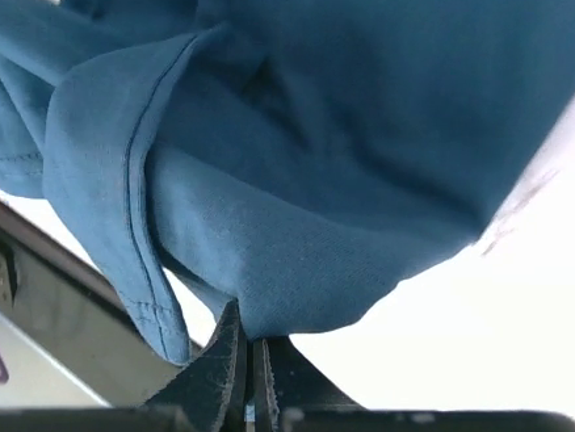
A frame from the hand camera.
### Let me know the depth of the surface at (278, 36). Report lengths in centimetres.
20.3 cm

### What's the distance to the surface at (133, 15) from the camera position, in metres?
0.227 m

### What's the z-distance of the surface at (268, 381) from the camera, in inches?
3.5 in

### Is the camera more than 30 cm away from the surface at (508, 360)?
No

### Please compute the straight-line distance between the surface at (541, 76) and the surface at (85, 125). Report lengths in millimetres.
137 mm

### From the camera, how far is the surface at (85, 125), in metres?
0.135 m

